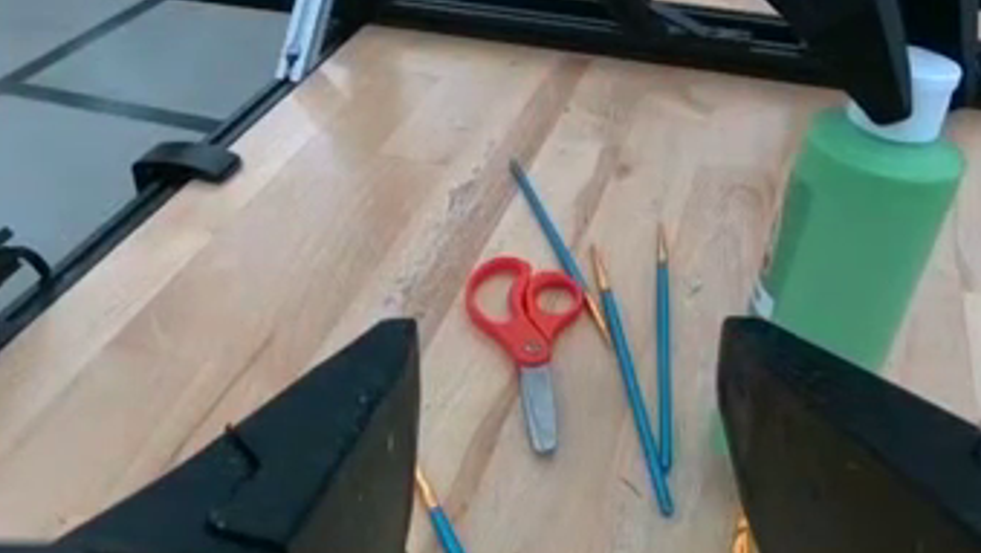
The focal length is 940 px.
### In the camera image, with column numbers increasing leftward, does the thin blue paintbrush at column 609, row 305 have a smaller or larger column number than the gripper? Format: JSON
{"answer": "smaller"}

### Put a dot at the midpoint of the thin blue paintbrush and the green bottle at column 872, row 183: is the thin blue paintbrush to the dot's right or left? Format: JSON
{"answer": "left"}

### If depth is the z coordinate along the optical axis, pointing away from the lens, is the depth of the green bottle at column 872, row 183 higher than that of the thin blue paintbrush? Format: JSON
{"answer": "no"}

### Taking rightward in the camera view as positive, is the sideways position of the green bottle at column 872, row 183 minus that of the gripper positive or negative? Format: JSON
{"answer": "positive"}

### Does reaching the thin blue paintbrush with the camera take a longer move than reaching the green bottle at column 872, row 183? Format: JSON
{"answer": "yes"}

